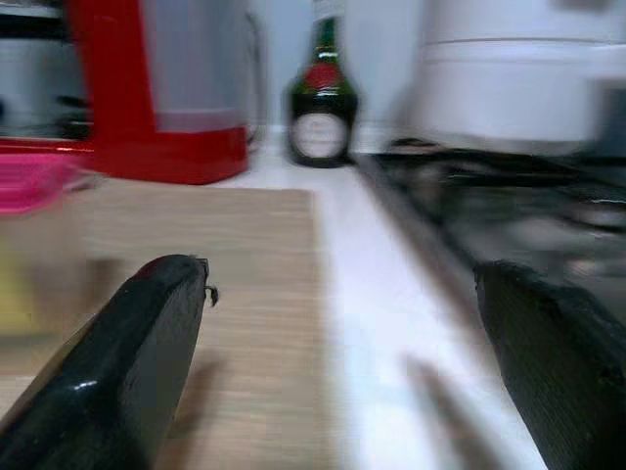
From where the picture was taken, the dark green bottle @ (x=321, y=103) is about 479 millimeters away.
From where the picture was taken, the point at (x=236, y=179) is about 443 millimeters away.
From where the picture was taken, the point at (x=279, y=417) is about 120 millimeters away.
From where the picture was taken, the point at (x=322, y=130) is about 488 millimeters away.
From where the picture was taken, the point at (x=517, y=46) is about 337 millimeters away.
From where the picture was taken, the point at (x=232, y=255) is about 238 millimeters away.
